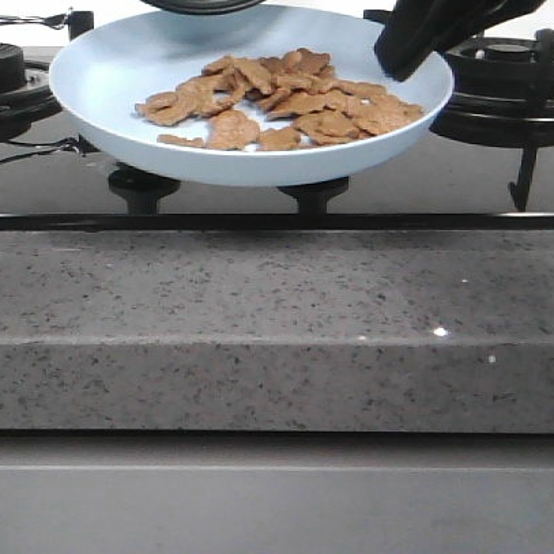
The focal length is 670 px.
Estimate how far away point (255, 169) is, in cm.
24.3
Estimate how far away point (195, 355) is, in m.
0.234
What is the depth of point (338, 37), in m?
0.374
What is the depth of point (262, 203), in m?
0.862
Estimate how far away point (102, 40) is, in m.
0.358
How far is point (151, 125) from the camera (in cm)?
29.7
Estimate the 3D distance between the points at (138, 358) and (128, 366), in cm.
0.5
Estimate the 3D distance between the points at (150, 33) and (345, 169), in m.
0.177
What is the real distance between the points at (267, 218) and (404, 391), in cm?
10.5
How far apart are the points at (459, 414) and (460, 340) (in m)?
0.031
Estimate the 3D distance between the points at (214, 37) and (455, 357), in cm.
23.8
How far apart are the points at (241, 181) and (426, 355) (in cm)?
9.0
